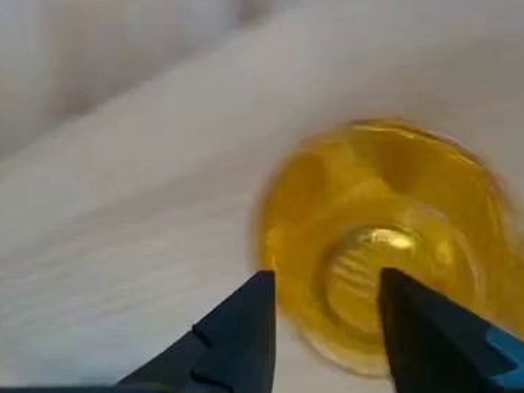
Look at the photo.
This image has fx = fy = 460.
Prompt: I want to know how far the yellow vase at 385,200 is from the camera. Answer in centimeters.
Response: Approximately 18.9 centimetres

Prompt: Which side of the fingers is the yellow vase at 385,200 on, and how far over? Answer in centimeters.
Response: Right: 3.0 centimetres

